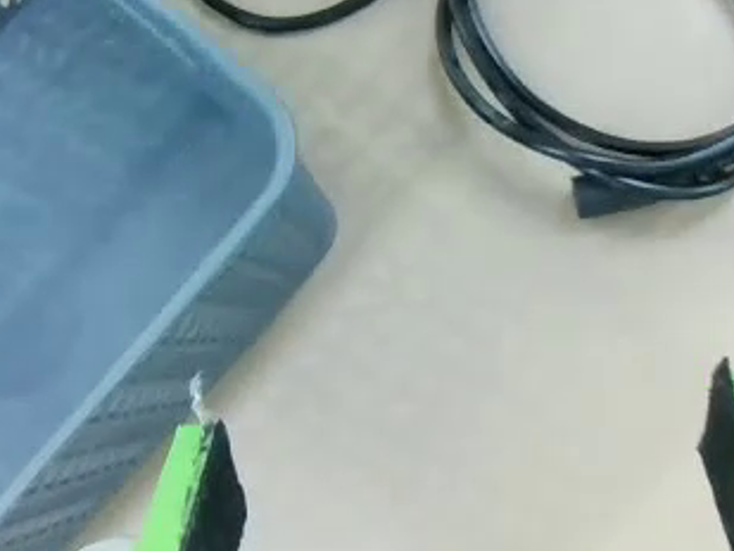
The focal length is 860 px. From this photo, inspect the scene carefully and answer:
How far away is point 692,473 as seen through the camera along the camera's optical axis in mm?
332

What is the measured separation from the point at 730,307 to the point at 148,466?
255mm

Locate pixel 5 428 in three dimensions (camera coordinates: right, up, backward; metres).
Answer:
(-0.166, -0.075, -0.374)

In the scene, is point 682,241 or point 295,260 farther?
point 682,241

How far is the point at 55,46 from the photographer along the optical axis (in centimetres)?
38.7

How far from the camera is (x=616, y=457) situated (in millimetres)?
337

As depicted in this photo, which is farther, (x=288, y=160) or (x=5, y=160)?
(x=5, y=160)

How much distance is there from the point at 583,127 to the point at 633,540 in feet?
0.557

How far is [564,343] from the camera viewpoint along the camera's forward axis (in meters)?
0.344

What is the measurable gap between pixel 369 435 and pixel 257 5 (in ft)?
0.650

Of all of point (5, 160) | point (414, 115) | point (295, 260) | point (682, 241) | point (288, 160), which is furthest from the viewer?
point (5, 160)

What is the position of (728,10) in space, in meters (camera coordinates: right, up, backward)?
(0.161, 0.111, -0.343)

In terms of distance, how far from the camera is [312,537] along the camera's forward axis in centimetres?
35.3

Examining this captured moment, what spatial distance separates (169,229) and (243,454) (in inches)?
4.06

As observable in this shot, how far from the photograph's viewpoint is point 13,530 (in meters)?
0.273

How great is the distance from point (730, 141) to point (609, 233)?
0.206 ft

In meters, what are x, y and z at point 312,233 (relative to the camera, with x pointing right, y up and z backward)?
(-0.020, 0.015, -0.314)

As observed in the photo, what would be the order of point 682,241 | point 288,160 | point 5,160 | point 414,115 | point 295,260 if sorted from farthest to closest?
1. point 5,160
2. point 414,115
3. point 682,241
4. point 295,260
5. point 288,160

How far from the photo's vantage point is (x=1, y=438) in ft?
1.228

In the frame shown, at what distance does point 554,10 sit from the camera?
1.169ft

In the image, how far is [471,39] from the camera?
0.342m

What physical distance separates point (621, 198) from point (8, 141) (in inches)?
11.06

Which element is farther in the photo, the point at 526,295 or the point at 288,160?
the point at 526,295
